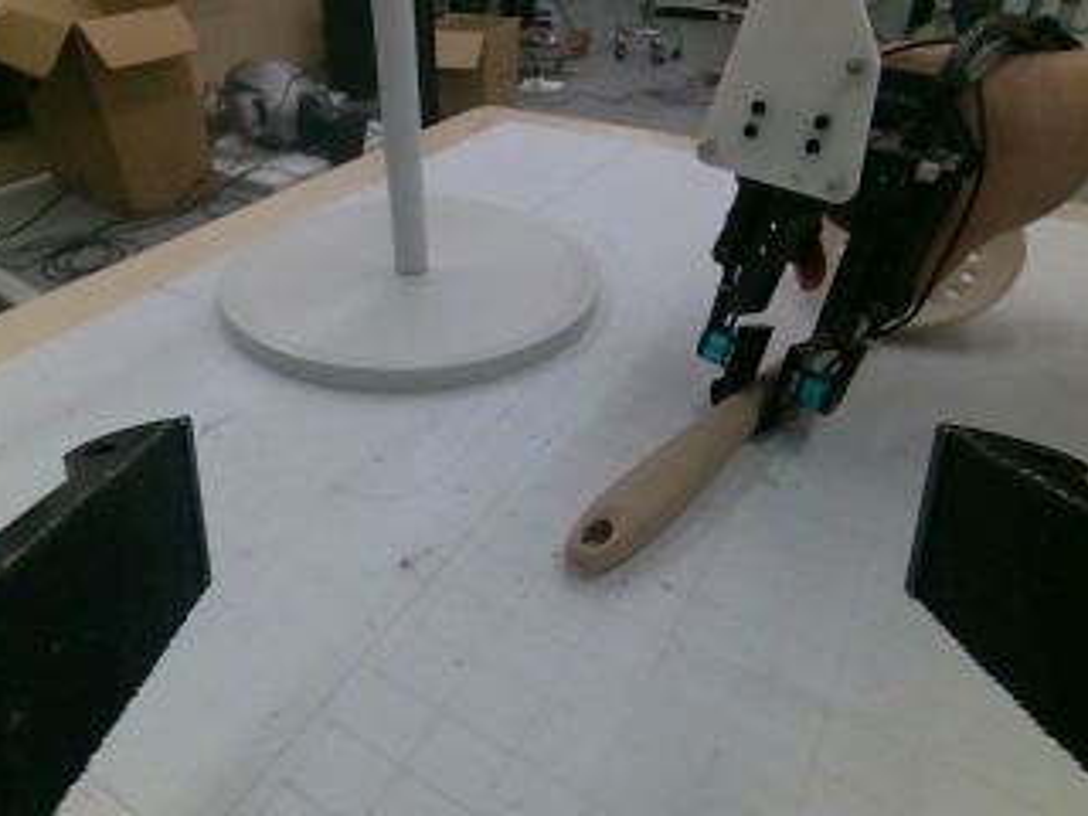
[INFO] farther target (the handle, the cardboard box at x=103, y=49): the cardboard box
